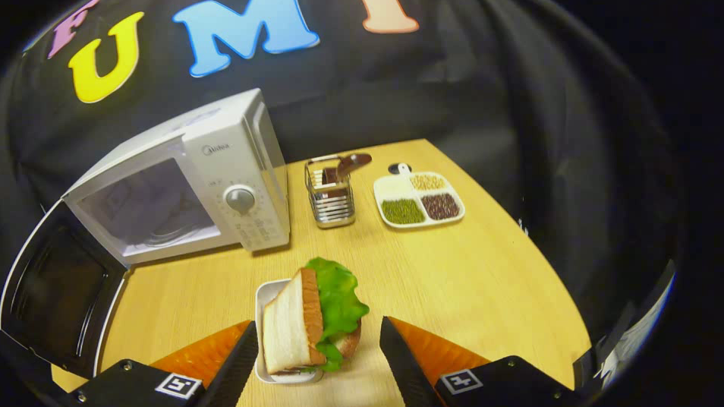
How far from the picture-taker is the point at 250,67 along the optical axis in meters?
0.48

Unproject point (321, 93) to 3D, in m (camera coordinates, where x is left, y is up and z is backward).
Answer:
(0.092, 0.331, -0.571)

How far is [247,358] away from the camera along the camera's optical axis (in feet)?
0.30

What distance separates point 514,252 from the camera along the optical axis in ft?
1.13

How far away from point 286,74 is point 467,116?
55.2cm

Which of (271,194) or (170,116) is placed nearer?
(271,194)

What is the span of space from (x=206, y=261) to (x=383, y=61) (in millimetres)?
698

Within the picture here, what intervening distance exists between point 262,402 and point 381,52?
0.84 metres

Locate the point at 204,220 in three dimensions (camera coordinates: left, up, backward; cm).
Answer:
(29.5, -3.3, -38.7)

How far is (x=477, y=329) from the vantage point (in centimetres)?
25.0

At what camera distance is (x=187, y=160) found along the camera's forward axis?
0.846 ft

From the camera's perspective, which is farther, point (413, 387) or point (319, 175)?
point (319, 175)

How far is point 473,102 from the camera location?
0.66m

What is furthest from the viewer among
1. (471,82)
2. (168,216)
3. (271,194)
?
(471,82)

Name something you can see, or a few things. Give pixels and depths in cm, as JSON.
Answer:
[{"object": "wooden table", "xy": [473, 285], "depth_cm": 30.7}]

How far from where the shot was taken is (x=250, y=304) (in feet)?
0.99

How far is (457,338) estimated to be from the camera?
0.24 metres

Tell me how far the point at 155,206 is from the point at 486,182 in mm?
1012
